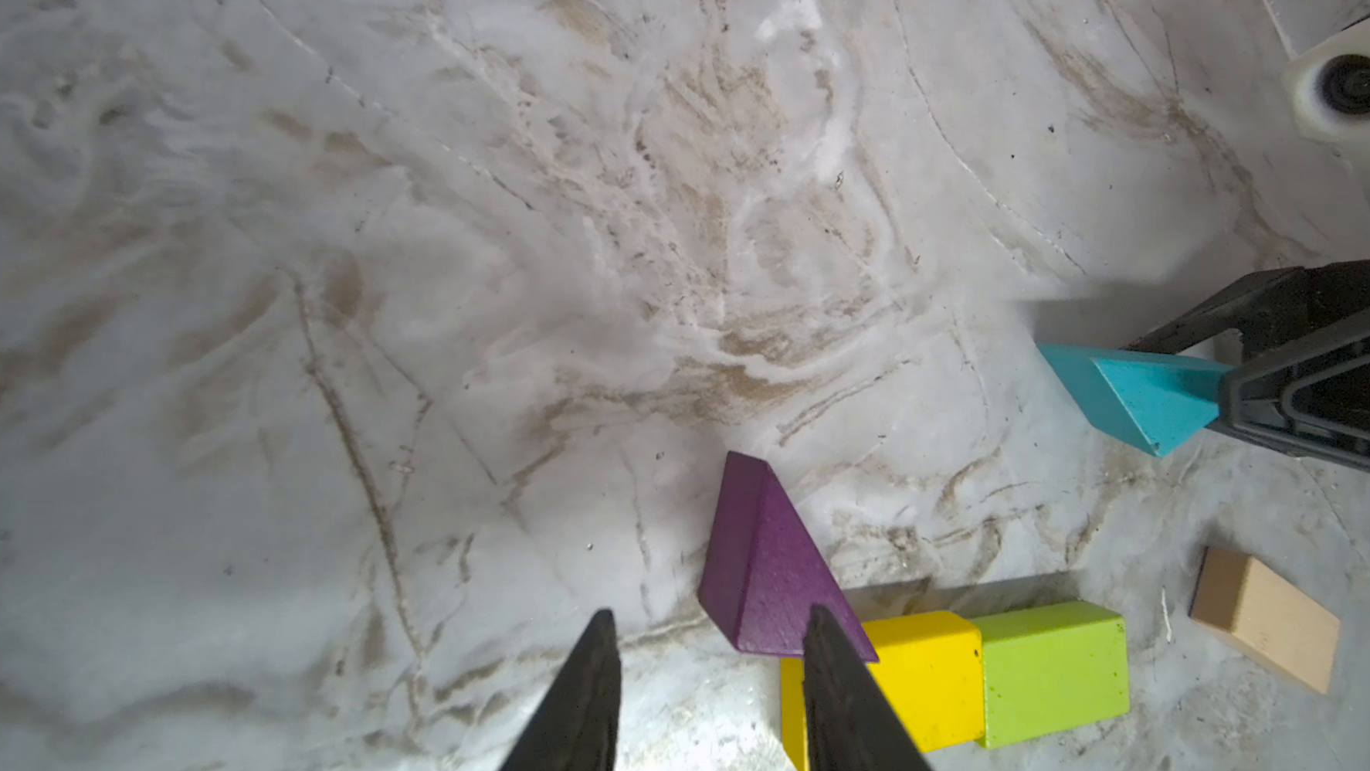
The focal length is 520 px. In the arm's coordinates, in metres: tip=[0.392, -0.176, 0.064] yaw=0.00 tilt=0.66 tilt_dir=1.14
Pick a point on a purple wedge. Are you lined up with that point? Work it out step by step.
Purple wedge: pixel (767, 562)
Spot straight below the gripper: (653, 555)
Gap right in the image ~ 0.021 m
Gap up in the image ~ 0.004 m
Image right, in the arm's axes = (cos(yaw), sin(yaw)) = (cos(0.00), sin(0.00)) = (1.000, 0.000)
Image up, in the arm's axes = (-sin(yaw), cos(yaw)) = (0.000, 1.000)
Move = gap right * image right + gap up * image up = 0.021 * (1.000, 0.000) + 0.004 * (0.000, 1.000) = (0.021, 0.004) m
New position = tip + move = (0.392, -0.176) + (0.021, 0.004) = (0.413, -0.172) m
Length of the move = sqrt(0.021**2 + 0.004**2) = 0.021 m
Lined up (within 0.02 m)? 0.021 >= 0.02, so no
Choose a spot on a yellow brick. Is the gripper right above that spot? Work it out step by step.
Yellow brick: pixel (929, 678)
Spot straight below the gripper: (653, 555)
Gap right in the image ~ 0.078 m
Gap up in the image ~ -0.035 m
Image right, in the arm's axes = (cos(yaw), sin(yaw)) = (cos(0.00), sin(0.00)) = (1.000, 0.000)
Image up, in the arm's axes = (-sin(yaw), cos(yaw)) = (0.000, 1.000)
Move = gap right * image right + gap up * image up = 0.078 * (1.000, 0.000) + (-0.035) * (0.000, 1.000) = (0.078, -0.035) m
New position = tip + move = (0.392, -0.176) + (0.078, -0.035) = (0.470, -0.211) m
Length of the move = sqrt(0.078**2 + (-0.035)**2) = 0.085 m
Lined up (within 0.02 m)? 0.085 >= 0.02, so no
